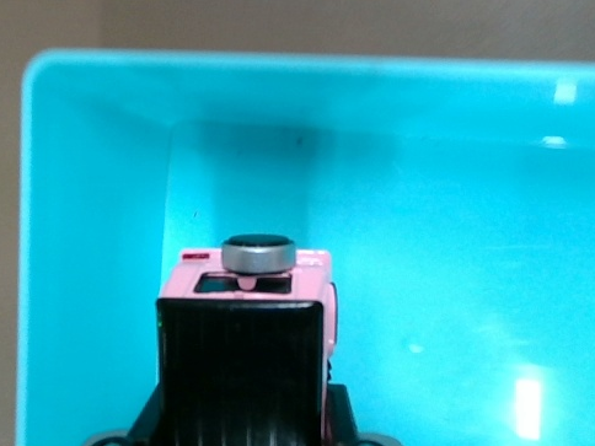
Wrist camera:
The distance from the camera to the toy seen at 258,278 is 0.13m.
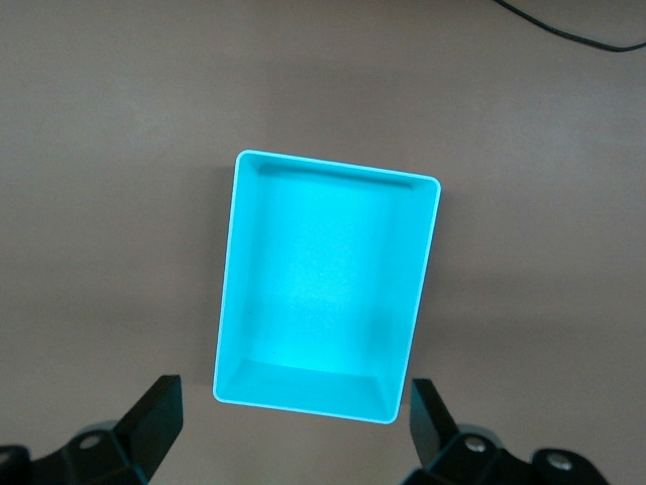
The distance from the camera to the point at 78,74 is 0.53m.
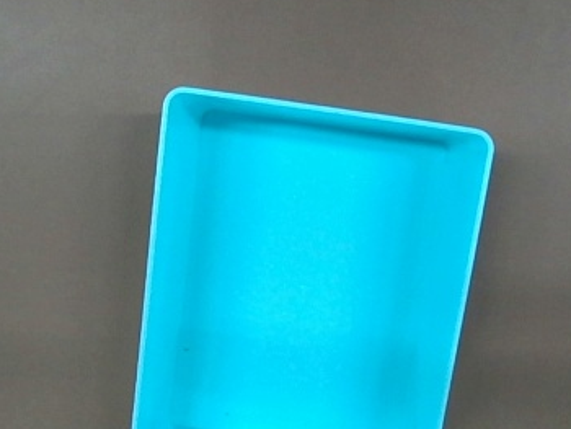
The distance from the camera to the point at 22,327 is 0.58m.
